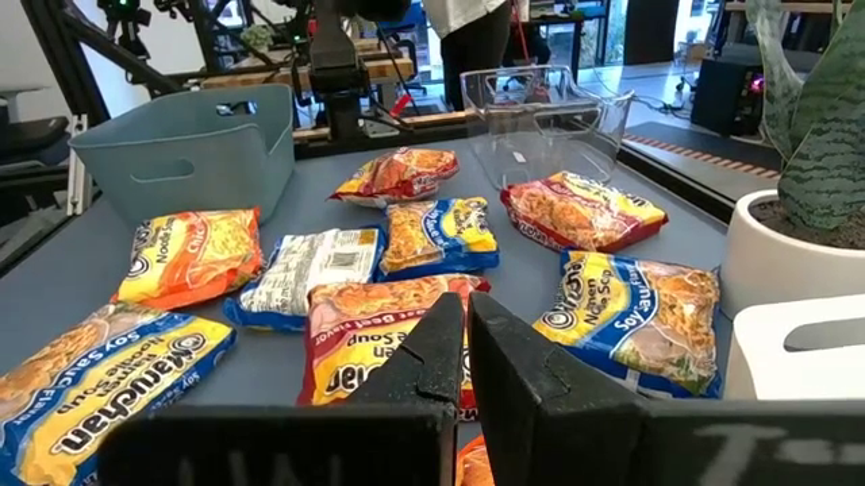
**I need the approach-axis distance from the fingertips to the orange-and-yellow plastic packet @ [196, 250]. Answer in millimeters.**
247 mm

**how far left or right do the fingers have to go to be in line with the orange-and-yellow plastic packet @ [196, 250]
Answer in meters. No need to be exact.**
left: 0.21 m

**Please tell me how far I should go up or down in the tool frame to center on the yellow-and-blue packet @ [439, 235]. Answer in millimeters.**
down: 71 mm

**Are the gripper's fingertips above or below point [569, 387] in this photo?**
above

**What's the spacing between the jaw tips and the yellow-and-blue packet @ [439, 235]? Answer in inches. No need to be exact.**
10 in

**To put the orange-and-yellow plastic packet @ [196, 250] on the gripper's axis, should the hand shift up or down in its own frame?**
down

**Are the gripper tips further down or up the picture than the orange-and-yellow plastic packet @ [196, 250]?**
down

